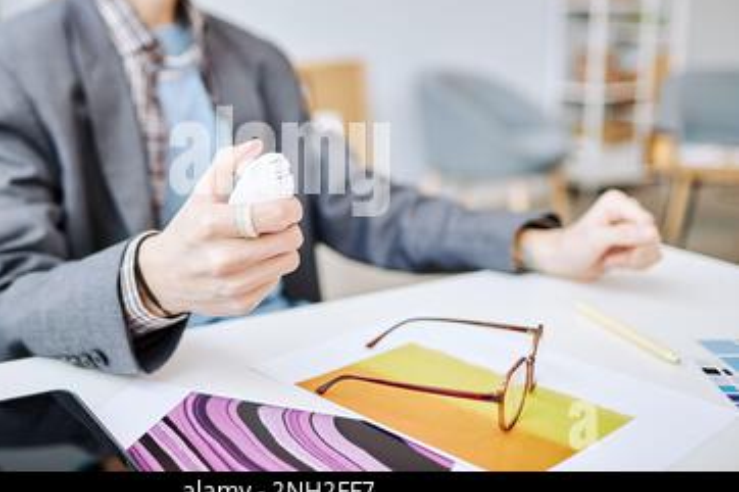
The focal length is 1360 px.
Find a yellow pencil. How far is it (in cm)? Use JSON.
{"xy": [627, 333], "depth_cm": 98.2}
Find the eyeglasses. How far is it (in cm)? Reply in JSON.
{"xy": [501, 397], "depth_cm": 85.9}
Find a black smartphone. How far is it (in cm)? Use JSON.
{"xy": [41, 435], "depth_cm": 80.6}
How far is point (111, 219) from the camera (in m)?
1.12
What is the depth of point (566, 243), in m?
1.12
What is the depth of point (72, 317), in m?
0.92
